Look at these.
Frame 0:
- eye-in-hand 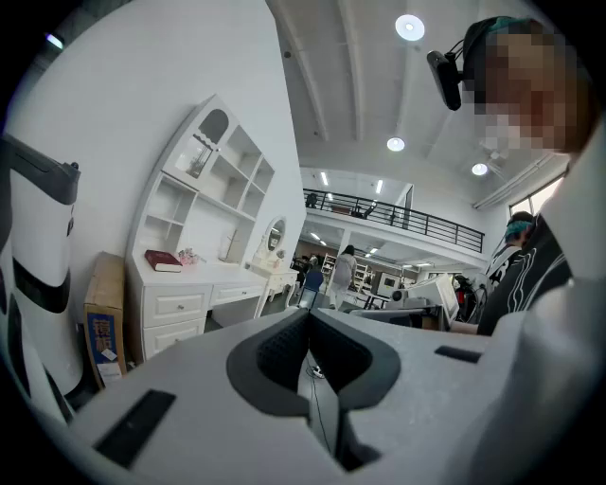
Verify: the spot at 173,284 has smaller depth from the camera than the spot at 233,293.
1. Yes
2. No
1
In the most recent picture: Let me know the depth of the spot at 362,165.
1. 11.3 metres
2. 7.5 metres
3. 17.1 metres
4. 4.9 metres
4
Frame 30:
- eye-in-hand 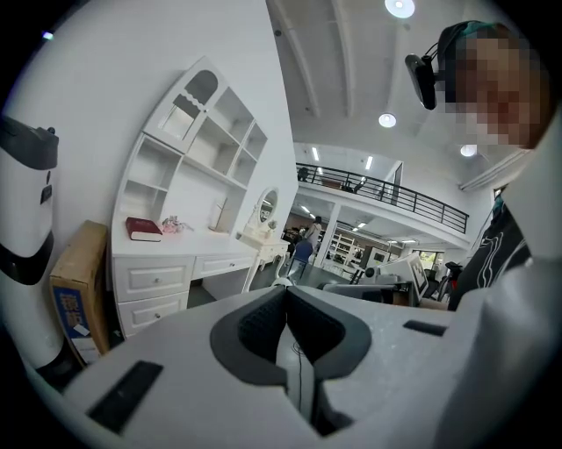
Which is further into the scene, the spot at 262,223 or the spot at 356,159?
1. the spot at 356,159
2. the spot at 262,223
1
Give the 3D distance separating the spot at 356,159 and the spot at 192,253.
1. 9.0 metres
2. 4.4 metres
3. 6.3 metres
3
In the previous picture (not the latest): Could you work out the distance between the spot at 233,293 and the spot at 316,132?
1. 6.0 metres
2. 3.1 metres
1
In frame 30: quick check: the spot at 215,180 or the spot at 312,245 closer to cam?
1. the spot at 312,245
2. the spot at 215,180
2
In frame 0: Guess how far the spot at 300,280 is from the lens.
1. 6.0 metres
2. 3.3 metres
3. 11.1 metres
2
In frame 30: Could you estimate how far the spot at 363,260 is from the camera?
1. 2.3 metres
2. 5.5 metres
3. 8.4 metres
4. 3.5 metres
1
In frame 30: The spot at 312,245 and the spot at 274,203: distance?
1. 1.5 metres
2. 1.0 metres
1
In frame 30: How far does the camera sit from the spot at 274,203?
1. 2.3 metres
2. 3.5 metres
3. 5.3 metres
1
